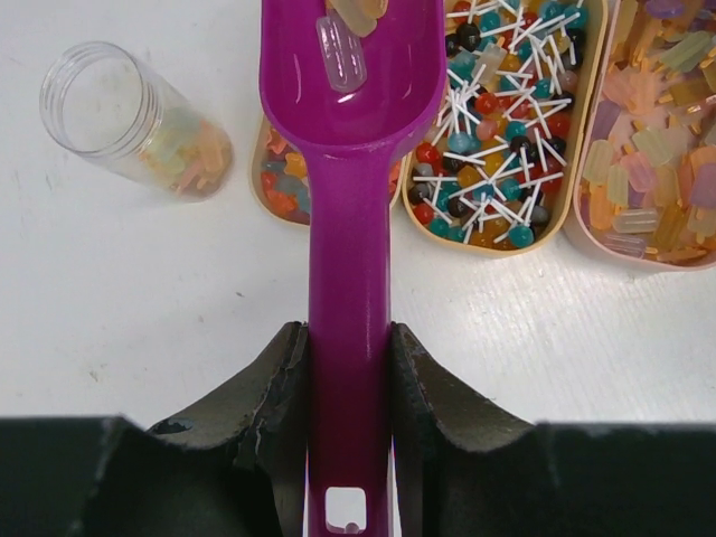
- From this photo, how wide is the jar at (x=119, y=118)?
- 6.0 cm
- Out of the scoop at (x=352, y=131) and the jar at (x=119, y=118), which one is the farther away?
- The jar
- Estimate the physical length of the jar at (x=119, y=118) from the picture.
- 12.3 cm
